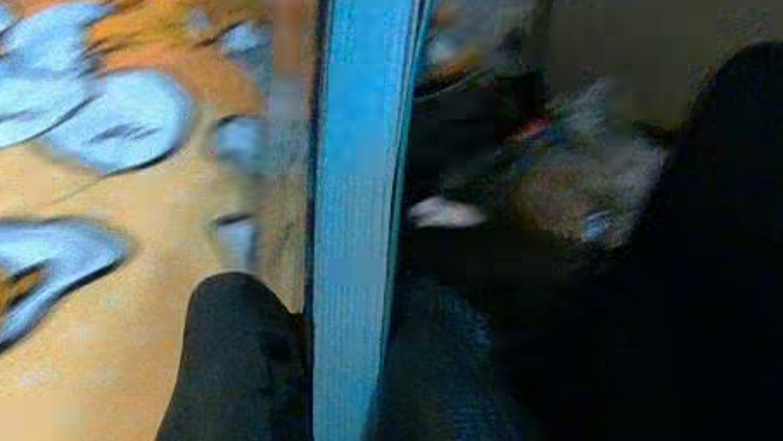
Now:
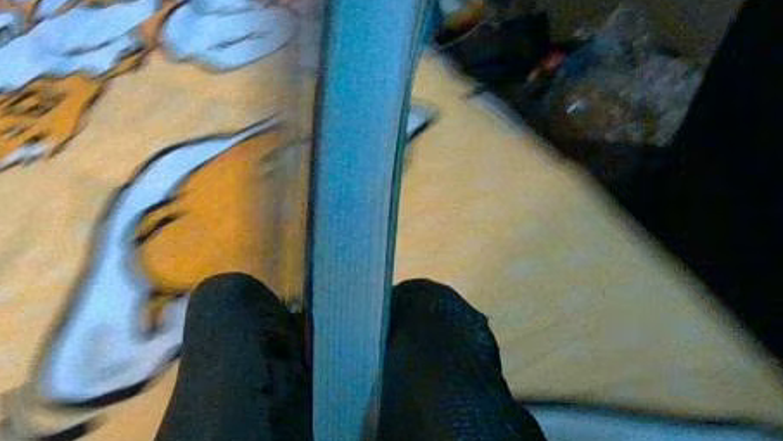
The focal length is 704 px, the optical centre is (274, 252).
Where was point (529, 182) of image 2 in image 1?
hidden
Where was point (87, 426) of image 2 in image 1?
out of view
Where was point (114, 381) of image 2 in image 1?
out of view
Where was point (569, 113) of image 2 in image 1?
[526, 195]
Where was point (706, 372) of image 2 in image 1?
out of view
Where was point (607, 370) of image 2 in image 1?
out of view
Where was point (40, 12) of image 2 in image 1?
out of view
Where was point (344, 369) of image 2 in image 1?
moved
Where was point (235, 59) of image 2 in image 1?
out of view
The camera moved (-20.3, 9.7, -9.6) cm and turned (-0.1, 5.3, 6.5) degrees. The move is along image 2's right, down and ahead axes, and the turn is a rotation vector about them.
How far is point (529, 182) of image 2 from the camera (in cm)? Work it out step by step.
Match in image 1: hidden, so can't triangulate
Depth by eye: about 38.9 cm
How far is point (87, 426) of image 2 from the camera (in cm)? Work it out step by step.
Match in image 1: out of view, so can't triangulate
Depth by eye: about 29.5 cm
